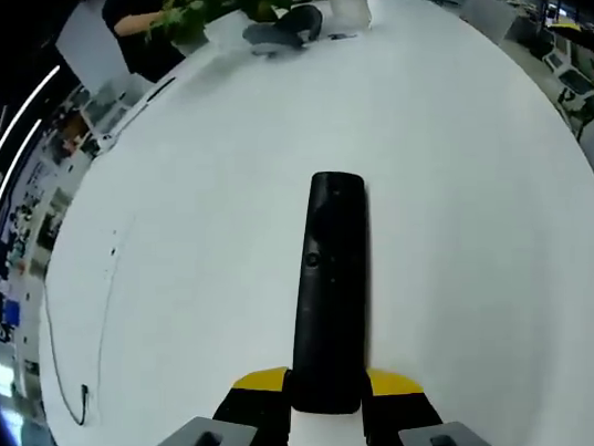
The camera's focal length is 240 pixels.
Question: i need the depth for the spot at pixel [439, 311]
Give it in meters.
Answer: 0.114m

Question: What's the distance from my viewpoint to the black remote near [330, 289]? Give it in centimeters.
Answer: 11.7cm

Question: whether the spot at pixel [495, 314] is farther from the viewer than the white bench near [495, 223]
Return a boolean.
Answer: false

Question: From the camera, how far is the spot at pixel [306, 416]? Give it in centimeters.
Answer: 10.6cm

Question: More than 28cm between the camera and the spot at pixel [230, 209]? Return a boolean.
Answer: false

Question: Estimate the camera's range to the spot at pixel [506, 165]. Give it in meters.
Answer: 0.142m

